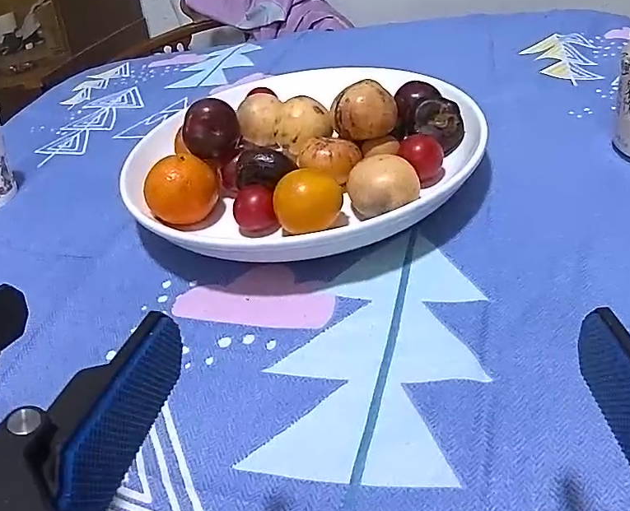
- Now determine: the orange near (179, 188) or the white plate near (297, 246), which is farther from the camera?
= orange
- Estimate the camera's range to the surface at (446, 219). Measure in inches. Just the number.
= 11.8
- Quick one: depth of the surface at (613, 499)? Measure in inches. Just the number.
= 5.8
